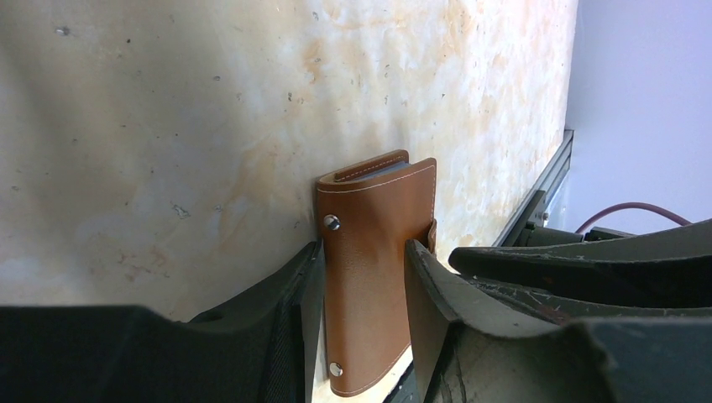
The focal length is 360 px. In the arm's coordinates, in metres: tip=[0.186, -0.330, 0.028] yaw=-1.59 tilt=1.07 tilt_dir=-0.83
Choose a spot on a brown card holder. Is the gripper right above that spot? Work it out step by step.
Brown card holder: pixel (374, 210)
Where the gripper would land: (354, 246)
Gap right in the picture ≈ 0.010 m
Gap up in the picture ≈ 0.015 m
Picture right, in the arm's axes = (cos(yaw), sin(yaw)) = (cos(-1.59), sin(-1.59)) = (-0.019, -1.000)
Picture up, in the arm's axes = (-sin(yaw), cos(yaw)) = (1.000, -0.019)
Move = gap right × picture right + gap up × picture up = 0.010 × (-0.019, -1.000) + 0.015 × (1.000, -0.019) = (0.015, -0.010) m
New position = tip + move = (0.186, -0.330) + (0.015, -0.010) = (0.201, -0.340) m
Distance to move = √(0.015² + (-0.010)²) = 0.018 m
Lined up (within 0.02 m)? 0.018 < 0.02, so yes
